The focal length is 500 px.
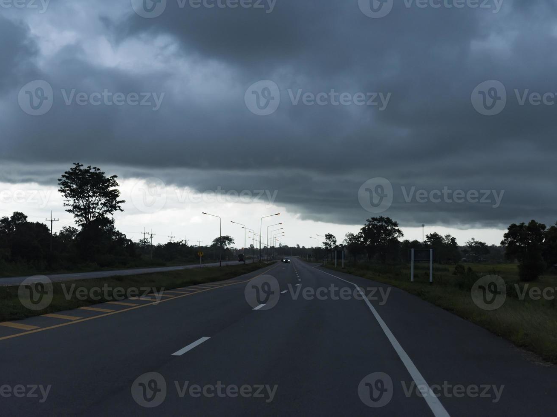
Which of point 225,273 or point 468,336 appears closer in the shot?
point 468,336

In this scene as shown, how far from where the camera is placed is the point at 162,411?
243 inches

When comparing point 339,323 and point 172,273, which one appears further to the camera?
point 172,273

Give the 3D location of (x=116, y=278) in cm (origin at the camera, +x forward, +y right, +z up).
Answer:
(3009, -966, -418)

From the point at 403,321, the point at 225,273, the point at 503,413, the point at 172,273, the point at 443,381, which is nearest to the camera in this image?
the point at 503,413

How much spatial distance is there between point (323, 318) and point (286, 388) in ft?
28.7

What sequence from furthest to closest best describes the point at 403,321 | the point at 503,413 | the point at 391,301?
the point at 391,301, the point at 403,321, the point at 503,413

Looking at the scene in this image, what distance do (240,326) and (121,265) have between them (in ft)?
218

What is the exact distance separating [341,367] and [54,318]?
1043 cm

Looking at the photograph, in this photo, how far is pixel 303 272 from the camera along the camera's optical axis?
66371 mm

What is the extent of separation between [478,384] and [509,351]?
141 inches

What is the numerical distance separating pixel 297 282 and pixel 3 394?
3406 centimetres

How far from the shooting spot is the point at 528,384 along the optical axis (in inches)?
302

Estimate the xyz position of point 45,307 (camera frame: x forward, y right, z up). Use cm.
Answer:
(1726, -796, -338)

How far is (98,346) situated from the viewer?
1040 centimetres

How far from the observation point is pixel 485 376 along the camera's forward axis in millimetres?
8171

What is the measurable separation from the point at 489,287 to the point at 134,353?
25001 mm

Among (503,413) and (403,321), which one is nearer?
(503,413)

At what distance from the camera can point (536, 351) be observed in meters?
10.4

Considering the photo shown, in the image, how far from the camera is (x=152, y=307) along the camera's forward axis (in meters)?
18.5

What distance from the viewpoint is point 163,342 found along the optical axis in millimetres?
10865

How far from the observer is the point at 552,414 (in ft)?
20.1

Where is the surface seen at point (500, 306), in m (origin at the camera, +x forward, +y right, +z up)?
(18.69, 8.45, -3.73)
